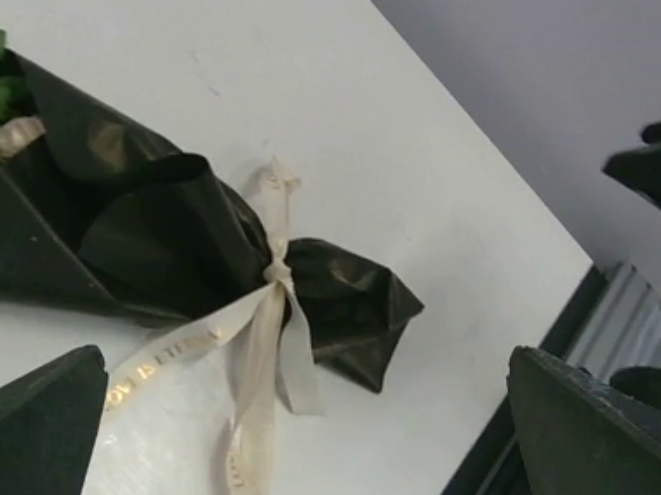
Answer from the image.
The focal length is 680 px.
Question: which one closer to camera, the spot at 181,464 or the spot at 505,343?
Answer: the spot at 181,464

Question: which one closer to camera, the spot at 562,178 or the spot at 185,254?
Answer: the spot at 185,254

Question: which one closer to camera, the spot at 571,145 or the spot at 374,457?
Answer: the spot at 374,457

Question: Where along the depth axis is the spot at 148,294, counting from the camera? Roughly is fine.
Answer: approximately 490 mm

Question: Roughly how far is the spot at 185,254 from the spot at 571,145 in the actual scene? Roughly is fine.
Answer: approximately 555 mm

